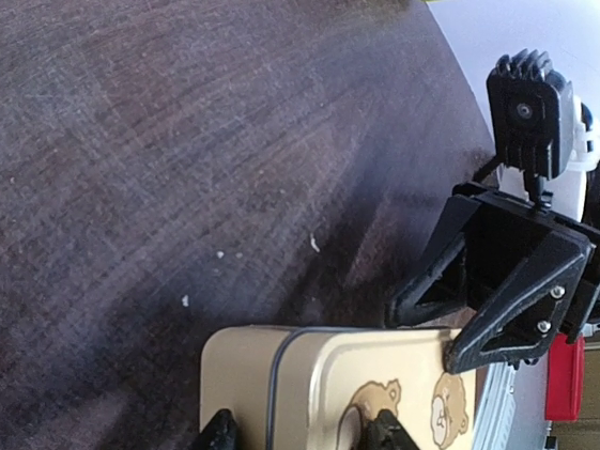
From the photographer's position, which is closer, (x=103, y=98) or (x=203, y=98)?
(x=103, y=98)

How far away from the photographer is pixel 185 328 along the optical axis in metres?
0.111

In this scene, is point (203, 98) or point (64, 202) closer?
point (64, 202)

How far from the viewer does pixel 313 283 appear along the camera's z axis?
0.509 ft

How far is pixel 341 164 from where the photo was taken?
0.606ft

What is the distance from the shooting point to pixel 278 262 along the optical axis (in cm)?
14.4

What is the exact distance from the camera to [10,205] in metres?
0.078

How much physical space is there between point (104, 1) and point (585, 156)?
10.32 inches

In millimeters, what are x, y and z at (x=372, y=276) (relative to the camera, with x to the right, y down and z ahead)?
(38, 27, 186)

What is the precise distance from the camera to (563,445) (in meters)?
1.733

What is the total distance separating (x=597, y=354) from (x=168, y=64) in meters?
3.192

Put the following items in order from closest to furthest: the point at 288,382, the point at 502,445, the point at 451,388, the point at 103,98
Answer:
the point at 288,382 < the point at 103,98 < the point at 451,388 < the point at 502,445

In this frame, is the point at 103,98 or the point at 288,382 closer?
the point at 288,382

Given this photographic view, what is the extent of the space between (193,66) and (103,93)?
4.0cm

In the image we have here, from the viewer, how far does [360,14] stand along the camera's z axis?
24.1 centimetres

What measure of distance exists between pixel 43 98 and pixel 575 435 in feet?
9.804

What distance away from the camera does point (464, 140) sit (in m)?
0.345

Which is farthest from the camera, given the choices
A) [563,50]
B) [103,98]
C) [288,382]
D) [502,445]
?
[563,50]

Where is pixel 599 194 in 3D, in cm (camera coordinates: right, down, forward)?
(18.8, -2.2, 17.2)

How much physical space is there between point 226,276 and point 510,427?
420mm

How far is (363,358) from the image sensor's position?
3.54 inches

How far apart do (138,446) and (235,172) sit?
0.104m

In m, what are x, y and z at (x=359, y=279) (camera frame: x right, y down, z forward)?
(0.030, 0.027, 0.179)
